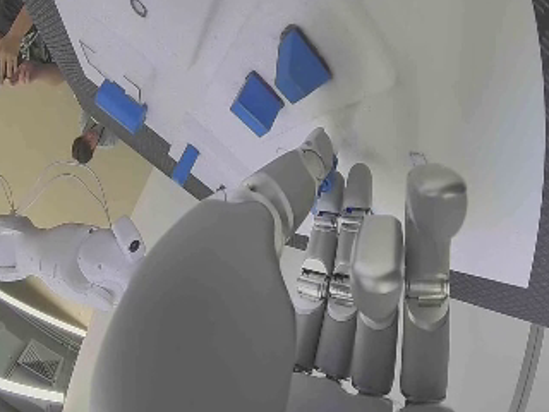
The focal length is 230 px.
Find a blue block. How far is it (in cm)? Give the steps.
Pixel: (301, 71)
Edges: (279, 42), (311, 90)
Size in the image = sqrt((311 - 279)^2 + (90 - 42)^2) = 58 px
Physical size: about 2.0 cm
Distance = focal length * physical size / size in the image = 230 * 2.0 / 58 = 7.9 cm
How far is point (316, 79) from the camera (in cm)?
8.5
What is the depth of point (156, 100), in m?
0.215
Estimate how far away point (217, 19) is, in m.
0.096
